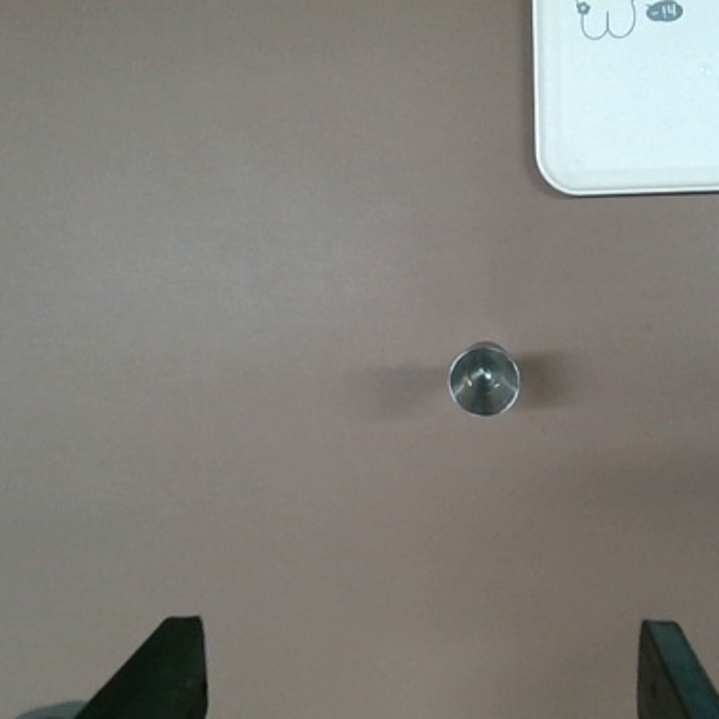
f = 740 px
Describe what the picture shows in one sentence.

A small, round, shiny metal object like a cup stands on a plain brownish-grey surface, with the corner of a white tray-like item at the top right and two dark gripper fingers at the bottom.

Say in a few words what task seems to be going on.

Possibly reaching for a small metal cup

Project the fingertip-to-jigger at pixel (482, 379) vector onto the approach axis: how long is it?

About 438 mm.

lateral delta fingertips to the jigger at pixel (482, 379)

I'd say 21 mm to the right.

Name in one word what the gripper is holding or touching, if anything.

Nothing

